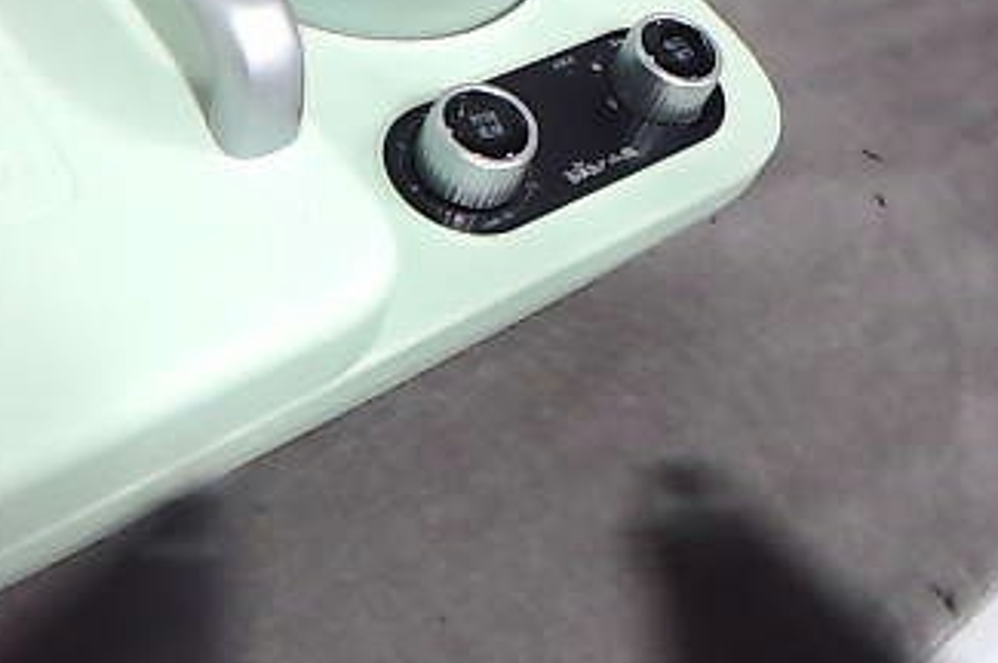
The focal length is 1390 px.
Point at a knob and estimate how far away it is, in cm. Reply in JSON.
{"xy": [477, 130], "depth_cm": 40.9}
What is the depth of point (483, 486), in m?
0.419
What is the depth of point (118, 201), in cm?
33.4
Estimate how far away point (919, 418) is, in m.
0.486
